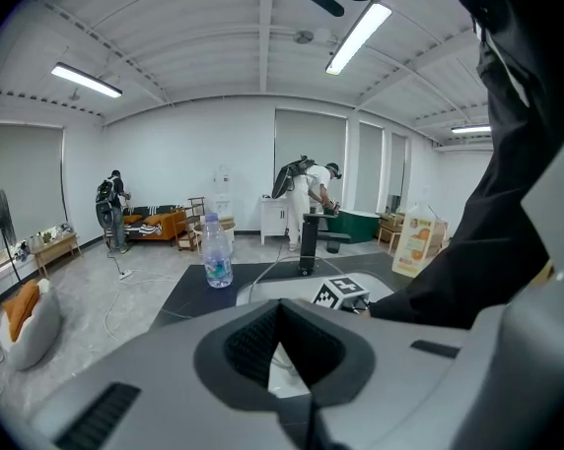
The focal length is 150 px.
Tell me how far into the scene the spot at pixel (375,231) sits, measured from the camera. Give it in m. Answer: 2.68 m
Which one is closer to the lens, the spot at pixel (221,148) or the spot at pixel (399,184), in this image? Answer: the spot at pixel (221,148)
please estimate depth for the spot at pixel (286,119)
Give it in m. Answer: 2.48 m
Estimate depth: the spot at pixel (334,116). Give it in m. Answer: 2.57 m
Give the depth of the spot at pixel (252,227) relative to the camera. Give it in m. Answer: 2.83 m
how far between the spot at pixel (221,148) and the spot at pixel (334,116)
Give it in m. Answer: 2.31 m
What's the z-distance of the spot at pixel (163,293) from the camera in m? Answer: 1.15 m
